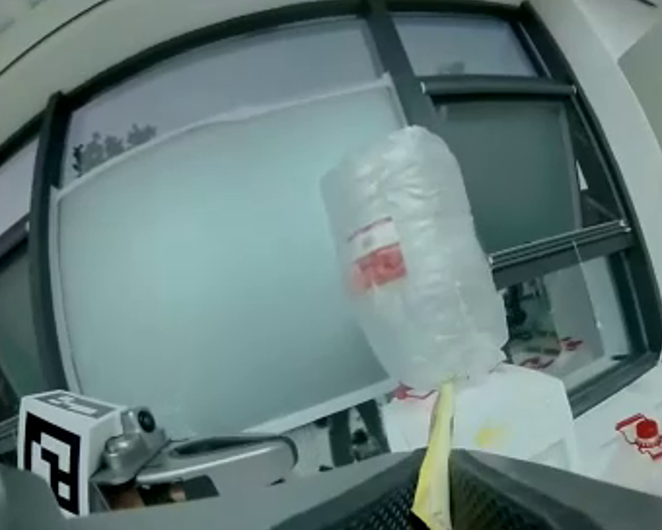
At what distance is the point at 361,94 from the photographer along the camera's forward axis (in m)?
1.228

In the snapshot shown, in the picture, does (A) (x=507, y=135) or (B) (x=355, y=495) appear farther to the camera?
(A) (x=507, y=135)

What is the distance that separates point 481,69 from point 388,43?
541 mm

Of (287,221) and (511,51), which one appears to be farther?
(511,51)

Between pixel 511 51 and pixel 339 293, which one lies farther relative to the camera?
pixel 511 51

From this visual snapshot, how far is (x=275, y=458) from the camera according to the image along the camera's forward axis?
0.633ft

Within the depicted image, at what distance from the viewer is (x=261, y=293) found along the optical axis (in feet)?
3.600

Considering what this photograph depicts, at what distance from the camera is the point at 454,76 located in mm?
1135

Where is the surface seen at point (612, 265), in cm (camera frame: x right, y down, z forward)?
(144.5, -4.2, 107.8)

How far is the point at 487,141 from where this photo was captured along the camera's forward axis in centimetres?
117.1

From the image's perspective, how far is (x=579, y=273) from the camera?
130.5cm

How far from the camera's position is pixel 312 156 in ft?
3.874

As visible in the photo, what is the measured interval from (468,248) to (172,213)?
114.6 centimetres

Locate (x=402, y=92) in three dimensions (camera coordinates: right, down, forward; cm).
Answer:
(25.0, -72.5, 114.0)

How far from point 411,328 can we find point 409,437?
17.6 cm

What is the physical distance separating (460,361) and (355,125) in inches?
42.65

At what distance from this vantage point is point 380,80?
124.0cm
